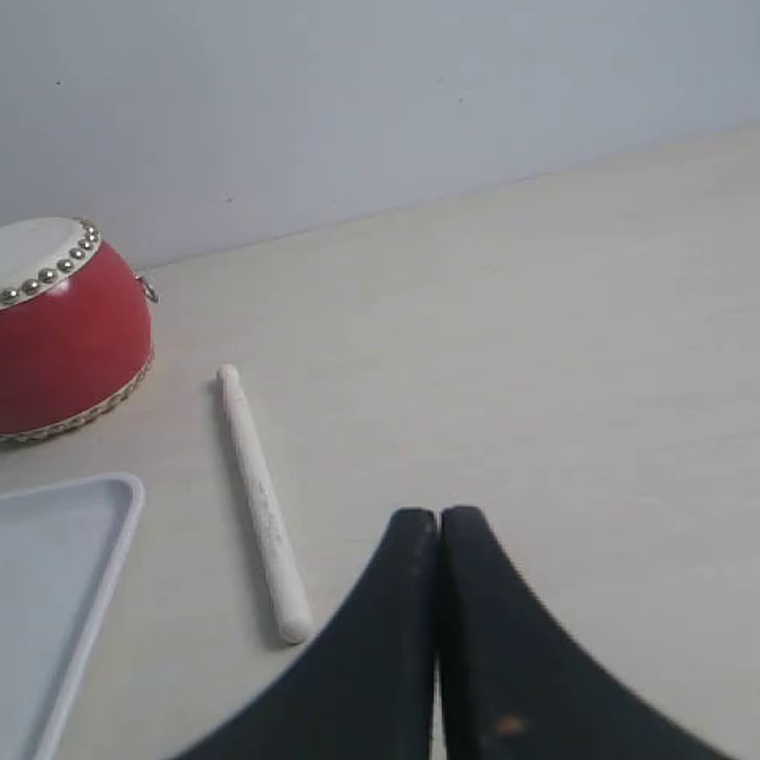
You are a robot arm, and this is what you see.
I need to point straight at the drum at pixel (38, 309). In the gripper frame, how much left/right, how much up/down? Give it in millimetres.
The gripper should go 215 millimetres left and 58 millimetres down.
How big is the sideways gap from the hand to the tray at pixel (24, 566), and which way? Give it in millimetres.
201 millimetres left, more or less.
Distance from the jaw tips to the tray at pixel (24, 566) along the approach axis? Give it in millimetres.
Roughly 229 millimetres ahead of the tips.
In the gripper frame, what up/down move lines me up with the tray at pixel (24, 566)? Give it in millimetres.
In the end effector's frame, the vertical correction needed to align with the tray at pixel (24, 566) is 163 millimetres down.
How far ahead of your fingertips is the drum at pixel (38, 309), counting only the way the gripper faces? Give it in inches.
Something like 12.4 inches.
